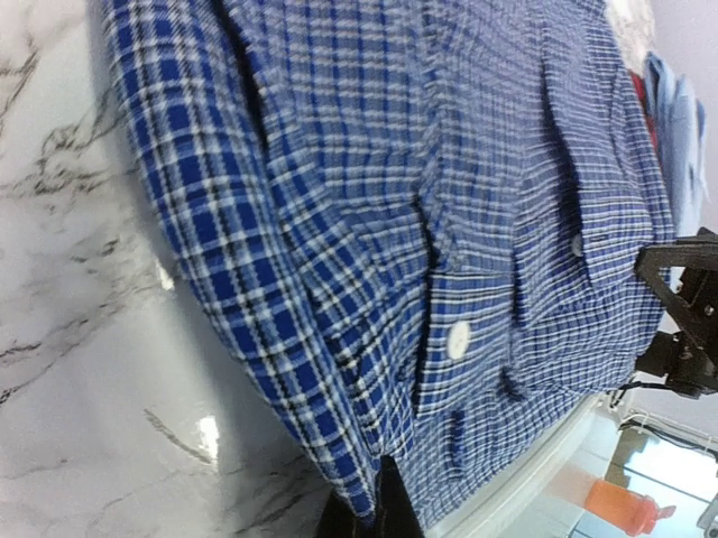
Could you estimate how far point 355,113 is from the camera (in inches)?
3.95

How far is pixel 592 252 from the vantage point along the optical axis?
0.179 meters

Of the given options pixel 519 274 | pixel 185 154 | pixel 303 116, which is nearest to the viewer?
pixel 185 154

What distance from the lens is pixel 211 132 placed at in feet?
0.236

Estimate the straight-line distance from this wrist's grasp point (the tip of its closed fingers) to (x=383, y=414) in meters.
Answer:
0.018

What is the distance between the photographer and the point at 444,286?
0.126m

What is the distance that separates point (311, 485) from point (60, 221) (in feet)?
0.405

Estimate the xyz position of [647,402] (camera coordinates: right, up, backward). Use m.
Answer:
(0.567, -0.254, -0.587)

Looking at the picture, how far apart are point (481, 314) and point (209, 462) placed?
11.2 centimetres

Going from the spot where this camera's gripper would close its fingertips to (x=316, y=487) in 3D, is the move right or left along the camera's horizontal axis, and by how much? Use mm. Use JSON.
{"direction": "left", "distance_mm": 20}

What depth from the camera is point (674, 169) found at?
249mm

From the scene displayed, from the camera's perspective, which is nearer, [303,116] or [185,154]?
[185,154]

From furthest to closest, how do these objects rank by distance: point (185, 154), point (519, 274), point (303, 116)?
point (519, 274)
point (303, 116)
point (185, 154)

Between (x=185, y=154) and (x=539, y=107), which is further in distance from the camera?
(x=539, y=107)

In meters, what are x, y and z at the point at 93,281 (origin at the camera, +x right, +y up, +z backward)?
(-0.066, -0.001, -0.076)

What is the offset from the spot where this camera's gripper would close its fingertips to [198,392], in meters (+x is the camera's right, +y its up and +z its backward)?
(-0.049, 0.020, -0.005)

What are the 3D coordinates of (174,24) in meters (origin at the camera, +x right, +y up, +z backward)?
(-0.042, 0.056, -0.064)

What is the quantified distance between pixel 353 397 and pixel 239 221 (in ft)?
0.178

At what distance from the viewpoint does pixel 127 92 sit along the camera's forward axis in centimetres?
6.4

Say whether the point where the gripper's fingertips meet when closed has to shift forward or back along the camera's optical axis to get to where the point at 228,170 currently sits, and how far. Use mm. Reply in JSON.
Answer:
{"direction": "back", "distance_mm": 19}

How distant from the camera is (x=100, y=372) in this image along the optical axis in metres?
0.079

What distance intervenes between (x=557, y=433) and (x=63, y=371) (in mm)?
369

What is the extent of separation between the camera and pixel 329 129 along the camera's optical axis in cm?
9.7

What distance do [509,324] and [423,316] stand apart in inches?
2.44

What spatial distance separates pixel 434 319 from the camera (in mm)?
125

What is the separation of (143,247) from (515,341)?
163 mm
